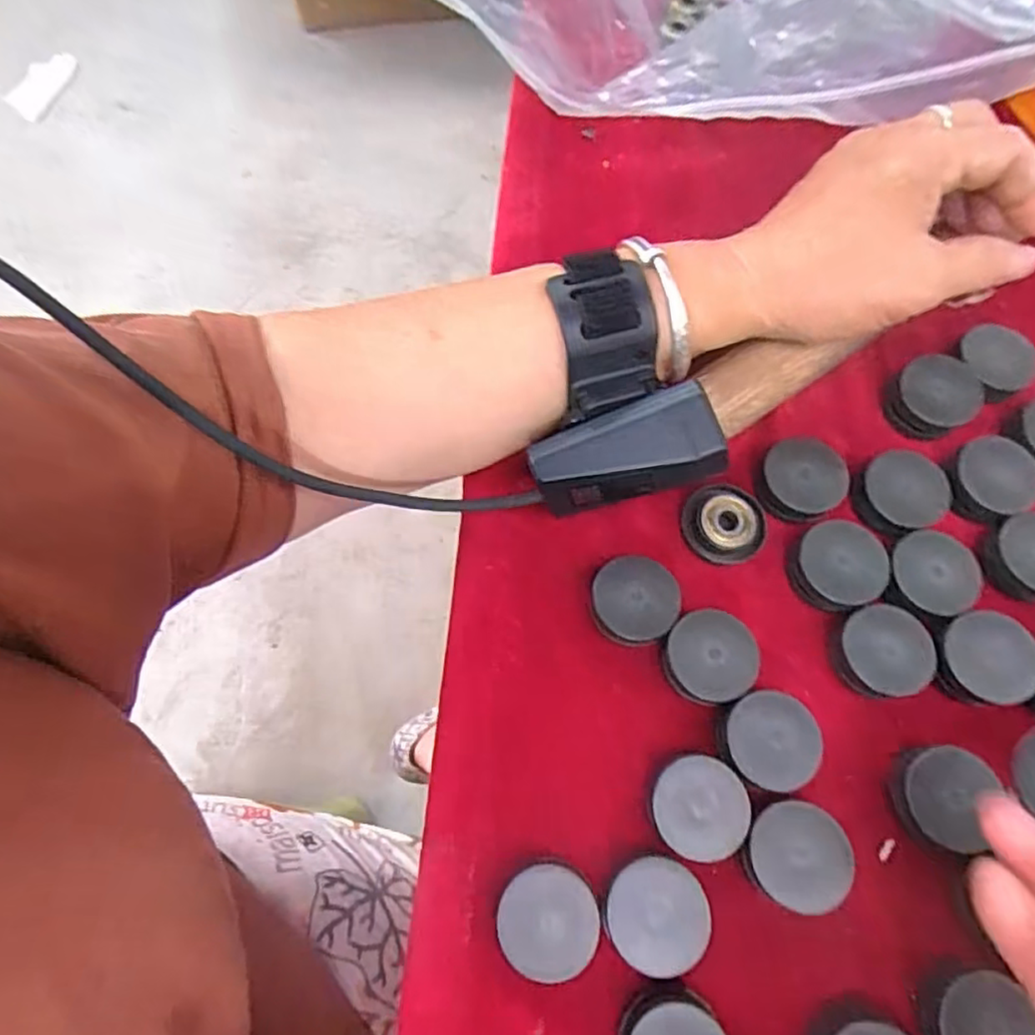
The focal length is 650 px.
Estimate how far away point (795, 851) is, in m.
0.209
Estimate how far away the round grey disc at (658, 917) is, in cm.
21.0
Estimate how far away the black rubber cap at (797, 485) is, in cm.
25.7
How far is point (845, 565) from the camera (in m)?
0.244
